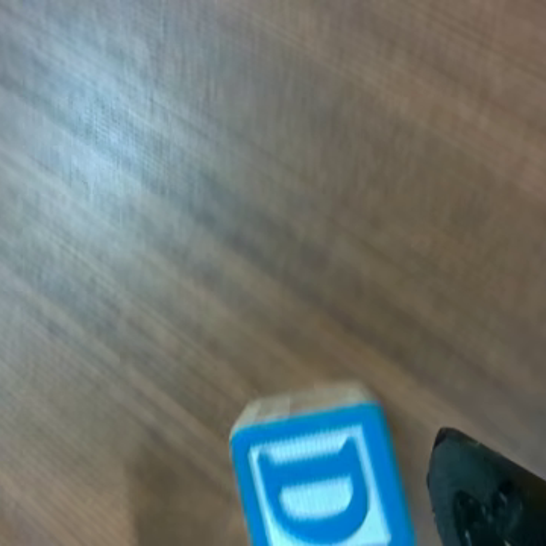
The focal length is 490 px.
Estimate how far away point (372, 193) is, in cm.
12.9
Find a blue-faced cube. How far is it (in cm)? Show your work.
Position in the image: (319, 484)
Edge pixels: (240, 491), (394, 460)
Size in the image = √((394 - 240)² + (491 - 460)²) = 157 px
True size ≈ 3.5 cm
Depth = focal length × true size / size in the image = 490 × 3.5 / 157 = 10.9 cm
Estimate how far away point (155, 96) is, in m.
0.142
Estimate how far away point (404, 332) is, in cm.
12.4
